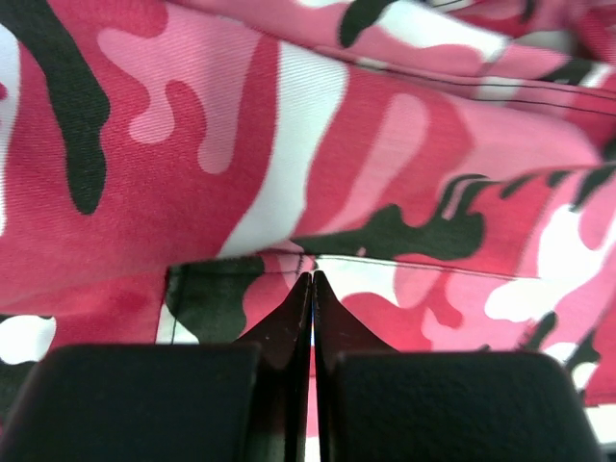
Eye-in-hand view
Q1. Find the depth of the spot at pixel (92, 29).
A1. Estimated at 9 centimeters.

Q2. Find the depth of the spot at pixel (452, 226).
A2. Estimated at 18 centimeters.

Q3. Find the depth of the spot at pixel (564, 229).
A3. Estimated at 20 centimeters.

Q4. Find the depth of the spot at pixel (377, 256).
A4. Estimated at 18 centimeters.

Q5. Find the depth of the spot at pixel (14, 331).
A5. Estimated at 14 centimeters.

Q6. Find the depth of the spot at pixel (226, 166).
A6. Estimated at 11 centimeters.

